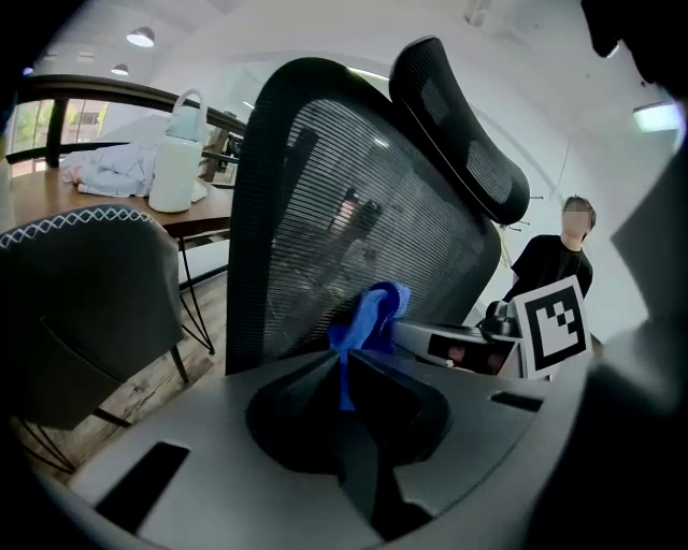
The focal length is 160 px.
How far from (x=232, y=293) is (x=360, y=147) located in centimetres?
19.7

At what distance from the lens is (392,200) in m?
0.19

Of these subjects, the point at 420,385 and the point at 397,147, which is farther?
the point at 397,147

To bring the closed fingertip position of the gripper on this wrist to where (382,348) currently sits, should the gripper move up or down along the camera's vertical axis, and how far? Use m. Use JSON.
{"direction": "down", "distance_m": 0.033}

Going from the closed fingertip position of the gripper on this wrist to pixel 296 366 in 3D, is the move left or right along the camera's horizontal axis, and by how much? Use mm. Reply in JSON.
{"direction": "left", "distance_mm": 32}

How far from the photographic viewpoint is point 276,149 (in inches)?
4.53

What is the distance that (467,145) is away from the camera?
17.5 cm

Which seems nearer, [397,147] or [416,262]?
[397,147]

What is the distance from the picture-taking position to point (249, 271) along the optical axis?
139 millimetres

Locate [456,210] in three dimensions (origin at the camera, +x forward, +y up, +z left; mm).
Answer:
(234, 108, -197)

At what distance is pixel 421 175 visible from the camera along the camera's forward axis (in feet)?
0.62

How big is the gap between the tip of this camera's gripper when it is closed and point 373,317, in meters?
0.07

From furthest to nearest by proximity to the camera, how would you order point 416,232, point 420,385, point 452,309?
point 452,309
point 416,232
point 420,385

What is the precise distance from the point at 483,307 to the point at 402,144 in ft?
5.35

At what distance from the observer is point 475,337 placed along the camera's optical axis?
10.9 centimetres

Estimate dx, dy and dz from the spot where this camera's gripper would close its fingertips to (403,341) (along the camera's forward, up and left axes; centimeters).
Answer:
(4.5, -1.7, -5.7)

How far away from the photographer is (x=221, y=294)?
3.203ft

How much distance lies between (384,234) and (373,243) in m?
0.02

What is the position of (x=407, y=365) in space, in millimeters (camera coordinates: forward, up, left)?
(78, -51, -36)

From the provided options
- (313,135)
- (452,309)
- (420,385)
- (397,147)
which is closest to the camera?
(420,385)

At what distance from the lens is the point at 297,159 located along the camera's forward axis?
13.3 centimetres

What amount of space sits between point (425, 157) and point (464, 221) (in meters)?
0.15

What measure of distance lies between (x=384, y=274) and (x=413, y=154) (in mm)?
165

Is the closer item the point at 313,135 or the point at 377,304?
the point at 313,135

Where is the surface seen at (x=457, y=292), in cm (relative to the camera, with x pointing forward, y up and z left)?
(30.4, -4.3, -24.9)

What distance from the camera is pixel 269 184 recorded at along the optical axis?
12.5 centimetres

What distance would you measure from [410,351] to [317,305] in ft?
0.37
